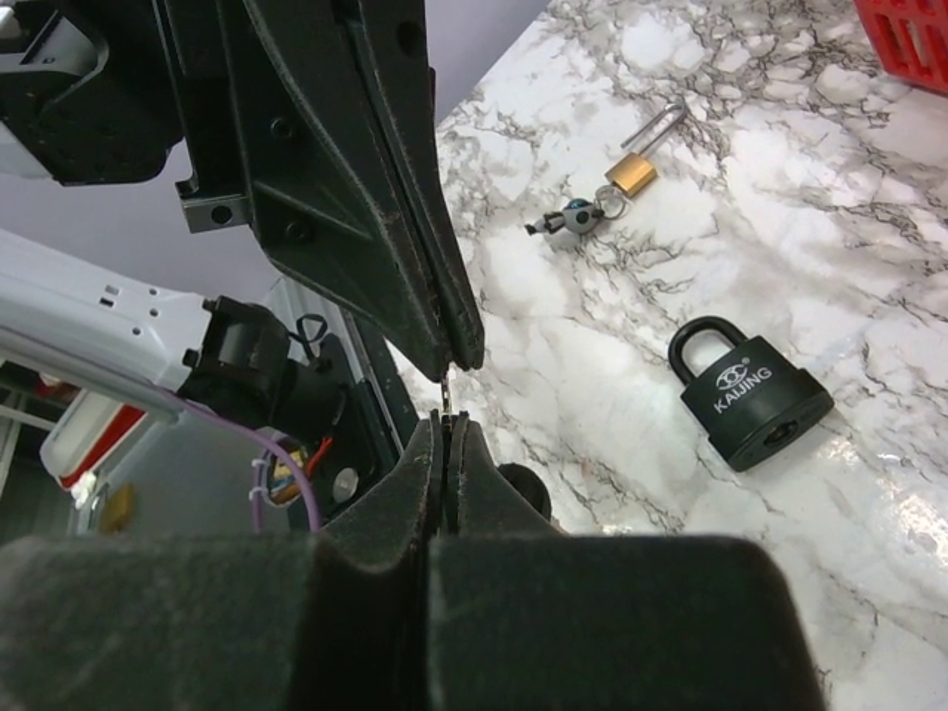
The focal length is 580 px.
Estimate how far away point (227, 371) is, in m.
0.429
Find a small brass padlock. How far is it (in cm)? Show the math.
Location: (633, 171)
Endpoints: (613, 185), (687, 111)
Apparent size = √((687 - 613)² + (185 - 111)²) = 105 px
Real size ≈ 8.0 cm
Distance from the camera = focal length × real size / apparent size = 580 × 8.0 / 105 = 44.2 cm
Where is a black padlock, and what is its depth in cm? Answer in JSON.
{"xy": [756, 403], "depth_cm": 27.8}
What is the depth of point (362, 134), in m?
0.133
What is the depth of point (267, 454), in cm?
58.4
